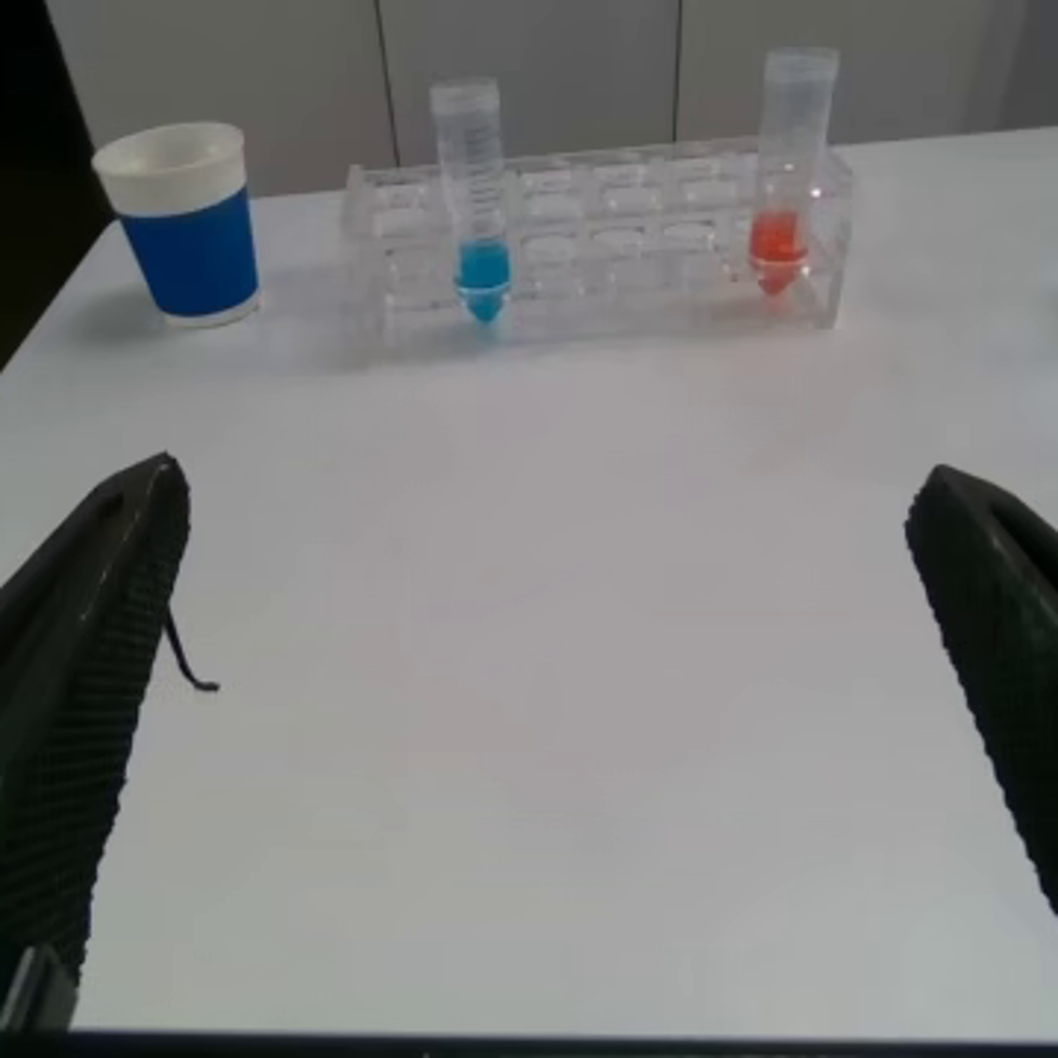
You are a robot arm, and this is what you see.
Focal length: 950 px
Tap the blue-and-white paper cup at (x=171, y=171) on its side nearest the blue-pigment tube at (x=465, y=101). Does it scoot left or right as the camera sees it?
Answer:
left
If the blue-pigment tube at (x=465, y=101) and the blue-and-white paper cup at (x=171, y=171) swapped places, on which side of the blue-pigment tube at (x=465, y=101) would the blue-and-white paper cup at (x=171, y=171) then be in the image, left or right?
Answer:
right
